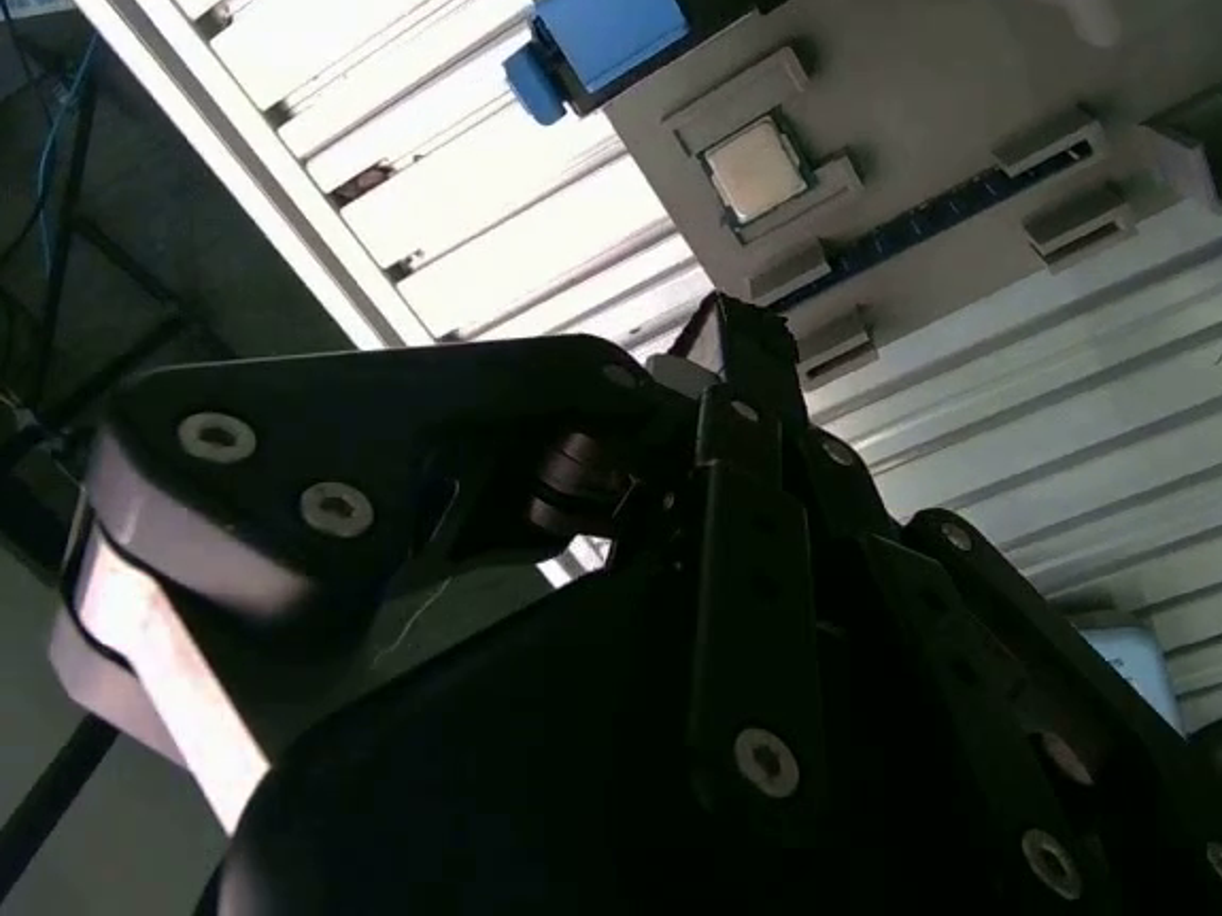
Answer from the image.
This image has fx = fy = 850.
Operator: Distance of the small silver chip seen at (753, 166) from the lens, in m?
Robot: 0.335m
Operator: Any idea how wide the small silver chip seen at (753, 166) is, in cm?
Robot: 3.2cm
